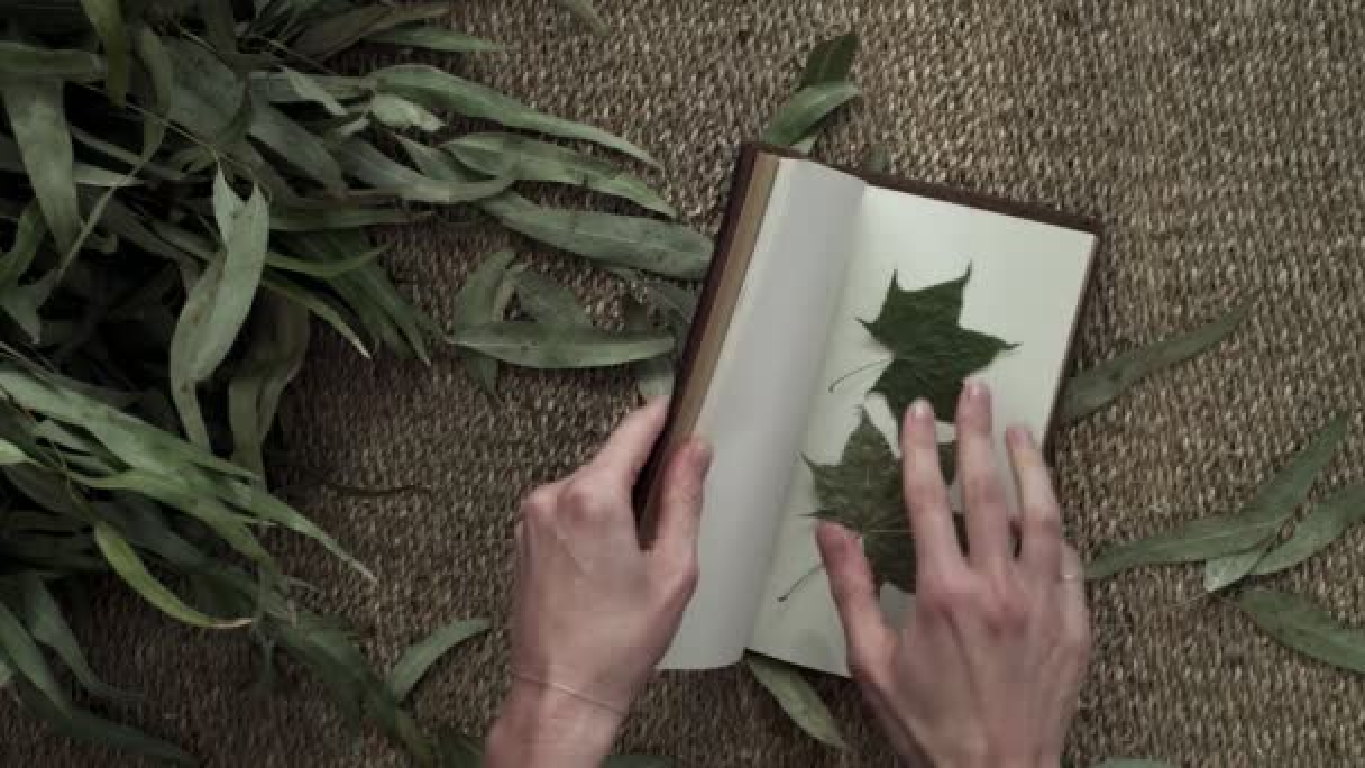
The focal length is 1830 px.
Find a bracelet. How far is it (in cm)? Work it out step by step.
Location: (569, 692)
Edges: (512, 672), (625, 712)
Size in pixels = √((625 − 512)² + (712 − 672)²) = 120 px
Real size ≈ 4.8 cm
Distance = focal length × real size ÷ size in pixels = 1830 × 4.8 ÷ 120 = 73.2 cm
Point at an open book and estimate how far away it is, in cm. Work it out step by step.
Location: (829, 367)
Edges: (663, 663), (950, 192)
Size in pixels = √((950 − 663)² + (663 − 192)²) = 552 px
Real size ≈ 24.0 cm
Distance = focal length × real size ÷ size in pixels = 1830 × 24.0 ÷ 552 = 79.6 cm
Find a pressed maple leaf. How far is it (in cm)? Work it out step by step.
Location: (874, 501)
Edges: (849, 436), (910, 591)
Size in pixels = √((910 − 849)² + (591 − 436)²) = 167 px
Real size ≈ 7.3 cm
Distance = focal length × real size ÷ size in pixels = 1830 × 7.3 ÷ 167 = 80.0 cm
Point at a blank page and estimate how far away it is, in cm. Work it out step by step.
Location: (762, 403)
Edges: (703, 668), (816, 165)
Size in pixels = √((816 − 703)² + (668 − 165)²) = 516 px
Real size ≈ 21.9 cm
Distance = focal length × real size ÷ size in pixels = 1830 × 21.9 ÷ 516 = 77.7 cm
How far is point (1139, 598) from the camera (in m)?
0.81
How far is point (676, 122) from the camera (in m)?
0.83
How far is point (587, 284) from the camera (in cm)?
83.4
